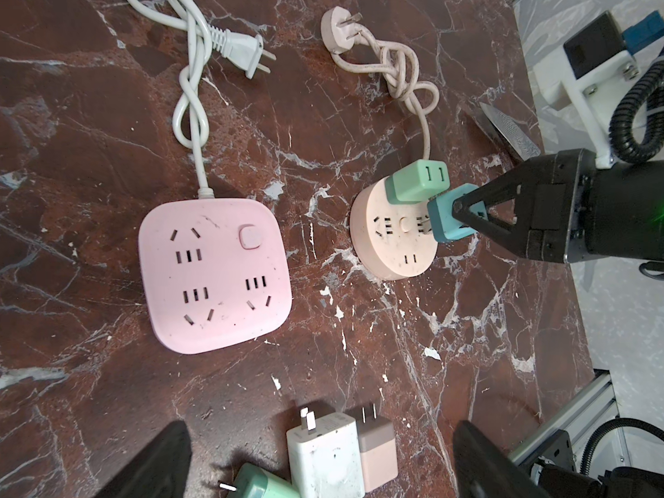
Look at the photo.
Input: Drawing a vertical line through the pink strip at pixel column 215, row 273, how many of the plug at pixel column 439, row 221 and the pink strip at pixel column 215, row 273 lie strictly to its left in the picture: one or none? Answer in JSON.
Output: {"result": "none"}
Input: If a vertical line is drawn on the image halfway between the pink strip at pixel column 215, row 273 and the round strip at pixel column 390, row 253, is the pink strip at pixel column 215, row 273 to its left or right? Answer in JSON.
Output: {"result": "left"}
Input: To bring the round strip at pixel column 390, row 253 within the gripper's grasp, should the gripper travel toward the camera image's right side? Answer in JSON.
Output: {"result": "yes"}
